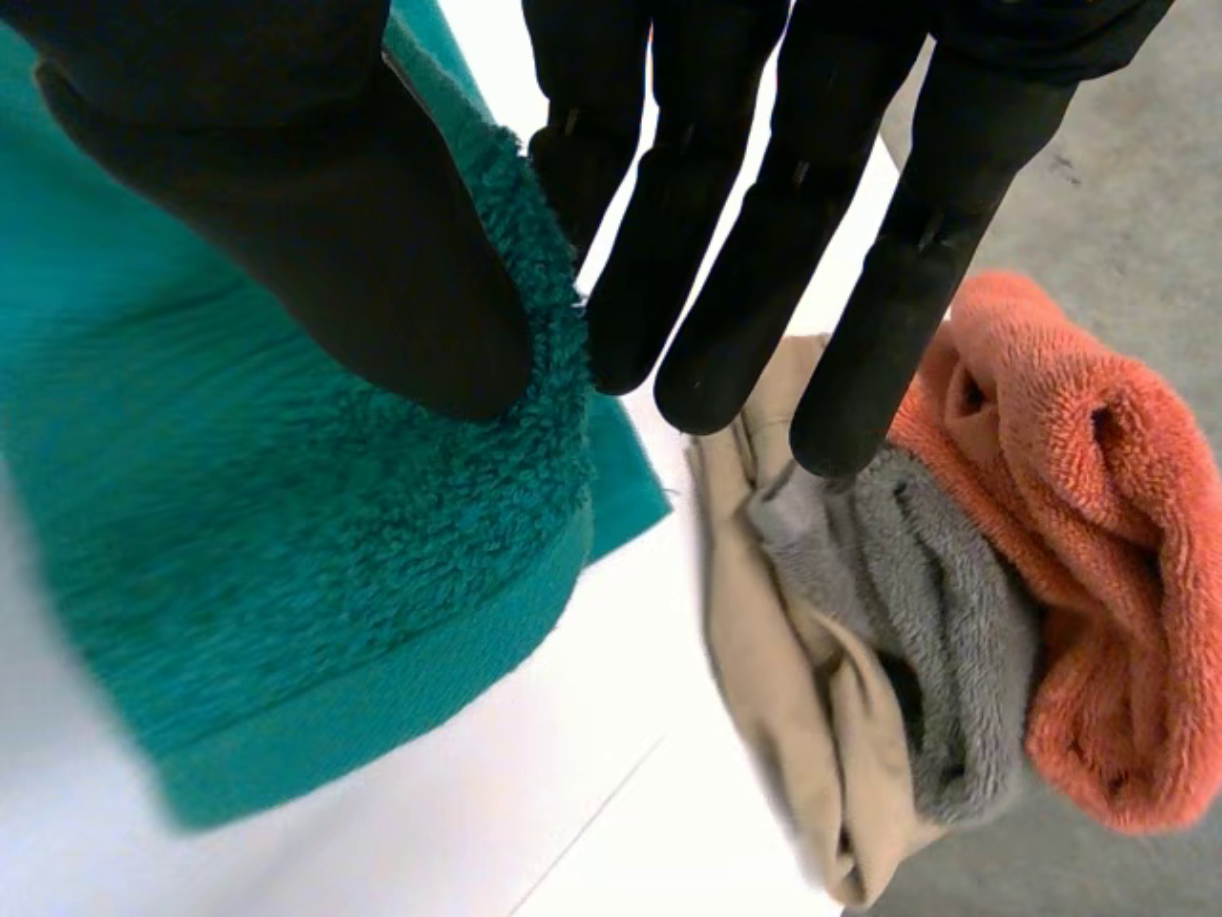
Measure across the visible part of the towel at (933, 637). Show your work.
Actual size ≈ 12.2 cm
Edge pixels: (847, 489), (1018, 781)
Apparent size = √((1018 - 847)² + (781 - 489)²) = 338 px
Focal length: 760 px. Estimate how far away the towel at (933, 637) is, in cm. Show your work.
Distance = focal length · actual size / apparent size = 760 · 12.2 / 338 = 27.4 cm
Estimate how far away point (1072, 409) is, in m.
0.212
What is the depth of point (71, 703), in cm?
18.4
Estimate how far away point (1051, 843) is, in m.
0.826
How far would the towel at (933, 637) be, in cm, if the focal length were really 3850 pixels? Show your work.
Distance = focal length · actual size / apparent size = 3850 · 12.2 / 338 = 139.0 cm
